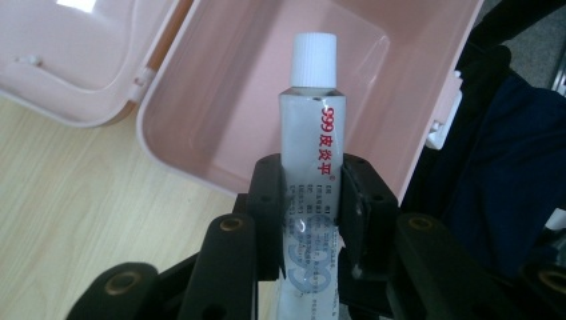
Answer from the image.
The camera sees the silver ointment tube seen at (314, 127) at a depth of 8.6 cm.
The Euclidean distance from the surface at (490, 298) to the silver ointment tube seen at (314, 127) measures 5.6 cm.
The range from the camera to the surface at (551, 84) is 112.5 cm.
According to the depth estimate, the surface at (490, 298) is 4.9 cm from the camera.
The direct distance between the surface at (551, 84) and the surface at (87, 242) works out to 154.6 cm.
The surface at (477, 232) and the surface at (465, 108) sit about 15.7 cm from each other.
